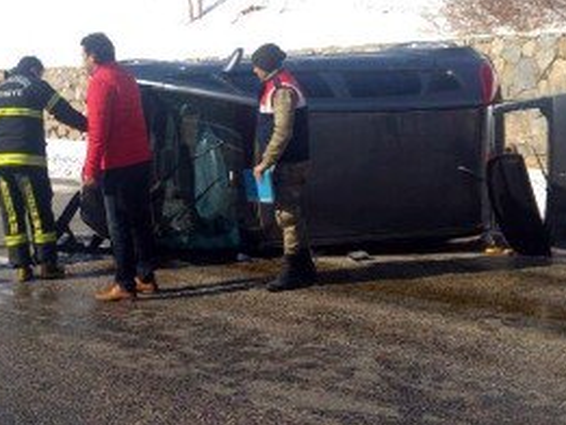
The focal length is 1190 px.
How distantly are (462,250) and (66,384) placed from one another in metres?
4.84

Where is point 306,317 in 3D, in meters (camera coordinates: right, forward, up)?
(0.14, 7.30, -0.64)

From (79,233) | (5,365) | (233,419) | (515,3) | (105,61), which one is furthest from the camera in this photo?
(515,3)

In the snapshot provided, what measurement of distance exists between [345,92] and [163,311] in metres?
2.53

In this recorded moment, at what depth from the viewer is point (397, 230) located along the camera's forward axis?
942cm

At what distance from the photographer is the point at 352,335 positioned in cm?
683

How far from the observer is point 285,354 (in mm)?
6383

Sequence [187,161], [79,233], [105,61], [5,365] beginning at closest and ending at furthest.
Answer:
[5,365] → [105,61] → [187,161] → [79,233]

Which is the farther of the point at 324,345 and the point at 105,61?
the point at 105,61

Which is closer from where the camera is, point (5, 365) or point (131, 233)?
point (5, 365)

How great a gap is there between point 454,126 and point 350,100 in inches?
34.2

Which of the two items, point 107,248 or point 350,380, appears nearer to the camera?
point 350,380

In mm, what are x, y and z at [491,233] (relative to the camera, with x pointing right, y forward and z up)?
(1604, 9662, -161)

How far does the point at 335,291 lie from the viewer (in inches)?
321

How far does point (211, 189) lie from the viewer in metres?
9.30

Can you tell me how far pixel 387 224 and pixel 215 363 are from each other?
3422mm

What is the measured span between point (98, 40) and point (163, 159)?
1.75 metres

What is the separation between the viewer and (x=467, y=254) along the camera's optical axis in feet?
31.7

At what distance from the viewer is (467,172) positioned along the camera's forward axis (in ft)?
31.1

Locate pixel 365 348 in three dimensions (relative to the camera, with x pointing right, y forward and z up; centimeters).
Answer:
(43, 652, -73)

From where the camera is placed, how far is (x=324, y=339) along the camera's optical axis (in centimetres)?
672

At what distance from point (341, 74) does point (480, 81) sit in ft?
3.61

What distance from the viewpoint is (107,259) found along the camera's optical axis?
385 inches
